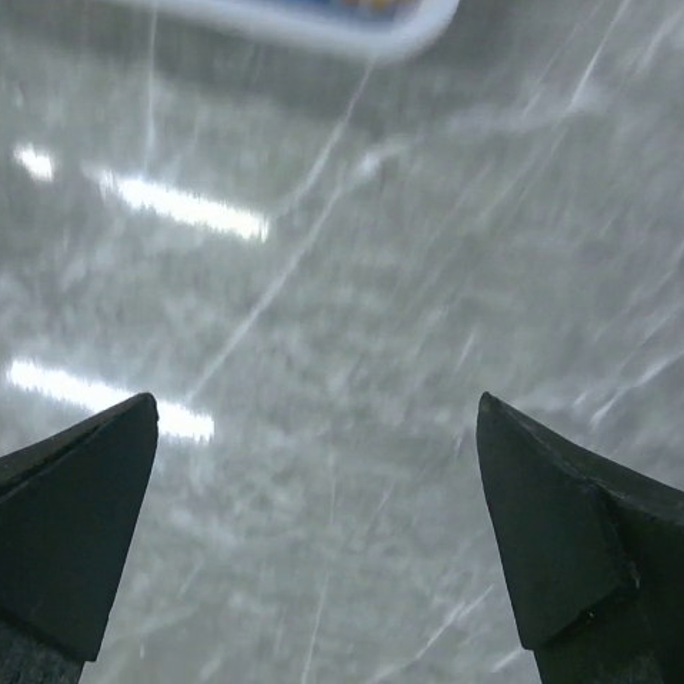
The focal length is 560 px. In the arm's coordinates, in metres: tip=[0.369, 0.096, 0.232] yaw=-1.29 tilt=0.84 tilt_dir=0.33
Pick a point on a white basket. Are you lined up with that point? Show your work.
White basket: pixel (292, 23)
Going straight down, the gripper lands at: (347, 354)
Offset right in the picture: about -0.021 m
Offset up in the picture: about 0.158 m
Picture right, in the arm's axes = (cos(yaw), sin(yaw)) = (cos(-1.29), sin(-1.29)) = (0.277, -0.961)
Picture up, in the arm's axes = (-sin(yaw), cos(yaw)) = (0.961, 0.277)
Move = offset right * picture right + offset up * picture up = -0.021 * (0.277, -0.961) + 0.158 * (0.961, 0.277) = (0.146, 0.064) m
Goal = tip + move = (0.369, 0.096) + (0.146, 0.064) = (0.515, 0.160) m
Length of the move = sqrt(0.146^2 + 0.064^2) = 0.159 m
Lined up (within 0.02 m)? 0.159 >= 0.02, so no
